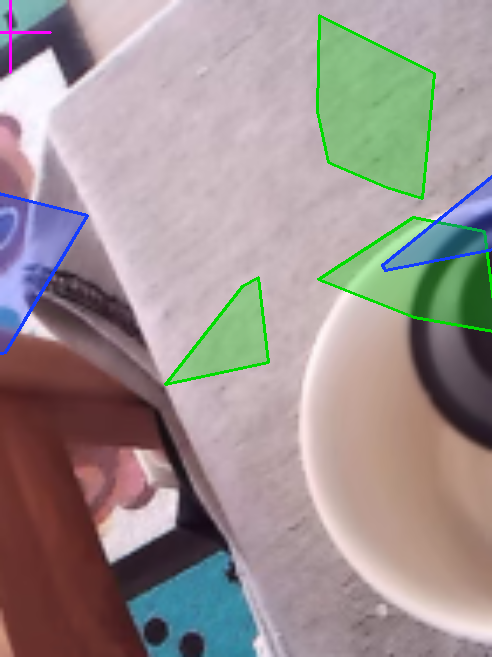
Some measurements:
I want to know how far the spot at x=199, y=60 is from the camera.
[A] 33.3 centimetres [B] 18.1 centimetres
A
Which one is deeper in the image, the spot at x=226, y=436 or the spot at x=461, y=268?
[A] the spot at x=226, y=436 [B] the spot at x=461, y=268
A
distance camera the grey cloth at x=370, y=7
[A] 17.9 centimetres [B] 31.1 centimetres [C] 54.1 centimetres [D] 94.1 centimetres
B
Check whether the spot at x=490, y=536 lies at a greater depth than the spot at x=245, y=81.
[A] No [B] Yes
A
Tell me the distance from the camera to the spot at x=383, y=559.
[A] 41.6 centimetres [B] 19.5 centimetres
B
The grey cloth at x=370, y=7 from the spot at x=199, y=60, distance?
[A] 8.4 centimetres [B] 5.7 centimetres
B
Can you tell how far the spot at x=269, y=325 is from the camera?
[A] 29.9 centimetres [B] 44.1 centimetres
A
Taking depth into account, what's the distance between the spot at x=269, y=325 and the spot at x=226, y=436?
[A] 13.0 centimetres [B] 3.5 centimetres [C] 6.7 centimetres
B
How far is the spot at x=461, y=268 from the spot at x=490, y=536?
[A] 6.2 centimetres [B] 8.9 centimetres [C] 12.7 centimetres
C
